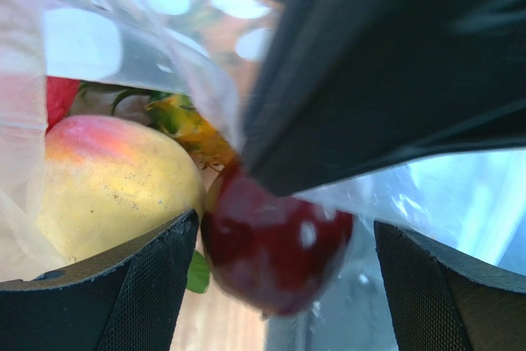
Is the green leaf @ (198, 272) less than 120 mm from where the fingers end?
Yes

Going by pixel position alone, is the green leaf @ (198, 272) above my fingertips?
No

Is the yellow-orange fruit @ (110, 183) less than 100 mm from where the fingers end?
Yes

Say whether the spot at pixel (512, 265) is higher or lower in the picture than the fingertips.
Lower

